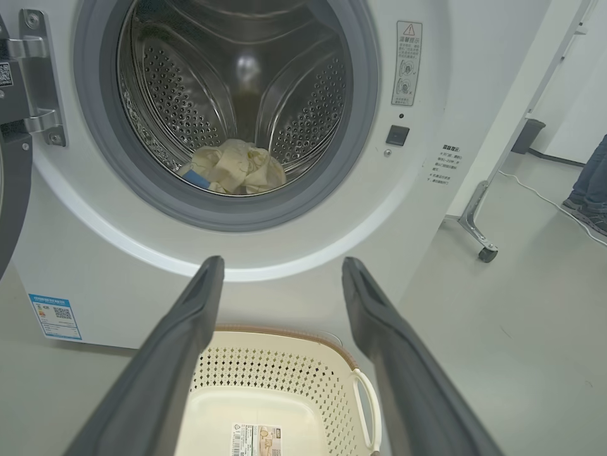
Any white washing machine in view? Answer in JSON. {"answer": true}
Compute the depth of the spot at (408, 88) in camera coordinates. Give it in cm. Answer in JSON. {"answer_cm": 34.5}
At which pixel can you see a cream basket, and how far away, in cm? Answer in JSON. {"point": [269, 380], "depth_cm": 54.3}
From this vantage point, how far off is the spot at (219, 173), in cm? Answer in JSON. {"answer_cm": 48.4}
